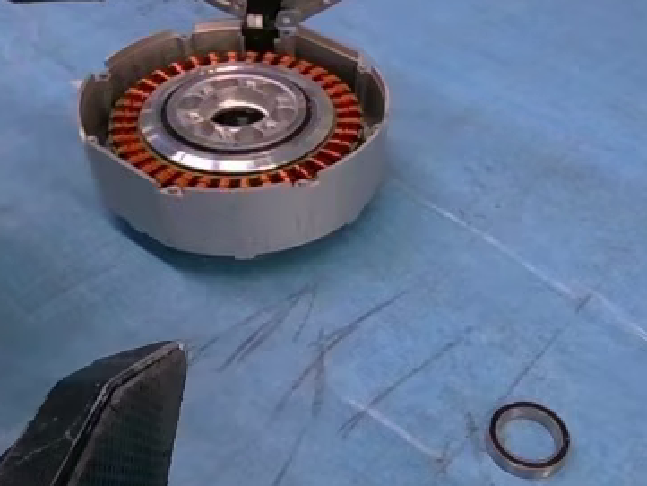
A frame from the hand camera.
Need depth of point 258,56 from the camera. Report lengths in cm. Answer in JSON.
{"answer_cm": 25.8}
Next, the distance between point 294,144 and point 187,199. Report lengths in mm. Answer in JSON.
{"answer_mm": 40}
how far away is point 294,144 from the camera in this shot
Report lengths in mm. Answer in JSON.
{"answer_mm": 227}
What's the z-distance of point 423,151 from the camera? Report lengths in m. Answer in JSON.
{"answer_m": 0.272}
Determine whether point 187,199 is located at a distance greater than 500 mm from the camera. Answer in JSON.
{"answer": false}
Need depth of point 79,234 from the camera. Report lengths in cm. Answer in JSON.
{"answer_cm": 23.9}
